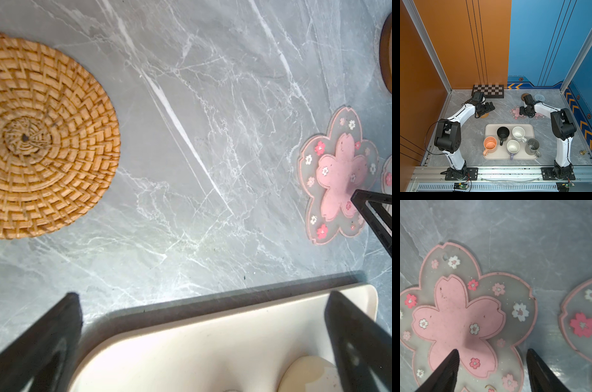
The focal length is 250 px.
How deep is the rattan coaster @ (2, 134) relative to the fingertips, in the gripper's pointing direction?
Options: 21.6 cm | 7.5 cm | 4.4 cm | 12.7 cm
7.5 cm
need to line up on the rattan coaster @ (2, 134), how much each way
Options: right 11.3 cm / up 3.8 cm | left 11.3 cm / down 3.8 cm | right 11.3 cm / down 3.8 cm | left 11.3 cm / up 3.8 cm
left 11.3 cm / up 3.8 cm
